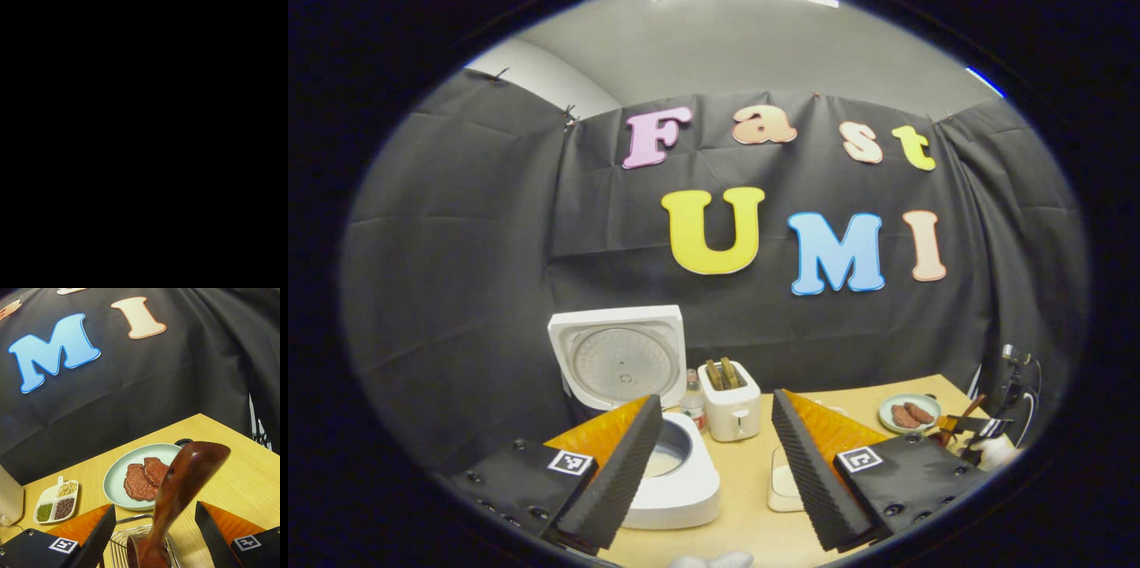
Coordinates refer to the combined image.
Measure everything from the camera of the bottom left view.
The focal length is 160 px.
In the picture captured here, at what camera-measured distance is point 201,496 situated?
0.232m

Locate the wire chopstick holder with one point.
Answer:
(119, 564)

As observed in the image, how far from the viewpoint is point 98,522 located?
9.9 centimetres

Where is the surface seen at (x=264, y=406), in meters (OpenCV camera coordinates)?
(0.545, -0.125, 0.527)

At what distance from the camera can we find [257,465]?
0.765 ft

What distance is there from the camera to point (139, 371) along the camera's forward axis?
559 millimetres

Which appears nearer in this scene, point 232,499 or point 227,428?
point 232,499

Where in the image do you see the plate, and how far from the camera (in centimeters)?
(119, 476), 35.1 centimeters

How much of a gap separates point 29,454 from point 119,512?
52.1cm

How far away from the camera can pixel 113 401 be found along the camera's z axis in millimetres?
571

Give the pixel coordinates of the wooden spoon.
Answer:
(177, 496)

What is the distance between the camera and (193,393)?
605 mm

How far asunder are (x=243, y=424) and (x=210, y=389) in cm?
24.8

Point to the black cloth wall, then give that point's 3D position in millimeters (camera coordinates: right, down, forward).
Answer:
(182,384), at (166, -200, 590)

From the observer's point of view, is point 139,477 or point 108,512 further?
point 139,477

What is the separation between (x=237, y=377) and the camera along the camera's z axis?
553 millimetres

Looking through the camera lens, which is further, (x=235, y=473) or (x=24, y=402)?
(x=24, y=402)

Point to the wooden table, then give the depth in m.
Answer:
[270, 491], 0.170 m

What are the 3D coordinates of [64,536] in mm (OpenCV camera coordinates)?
(-54, 80, 72)

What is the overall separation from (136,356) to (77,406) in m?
0.305

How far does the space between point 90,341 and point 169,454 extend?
1.786ft

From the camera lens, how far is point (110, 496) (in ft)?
0.934
